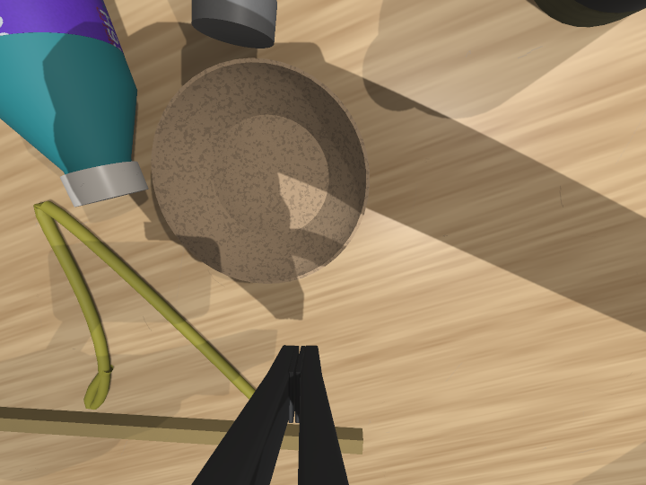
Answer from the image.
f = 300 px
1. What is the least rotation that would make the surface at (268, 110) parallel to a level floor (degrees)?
44
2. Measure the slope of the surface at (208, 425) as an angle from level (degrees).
90
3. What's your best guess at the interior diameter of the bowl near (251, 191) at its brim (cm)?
9.5
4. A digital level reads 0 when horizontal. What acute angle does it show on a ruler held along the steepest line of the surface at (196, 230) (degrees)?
53
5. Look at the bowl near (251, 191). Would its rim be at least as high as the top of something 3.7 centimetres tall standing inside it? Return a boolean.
False
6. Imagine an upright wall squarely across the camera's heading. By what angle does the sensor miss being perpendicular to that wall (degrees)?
18
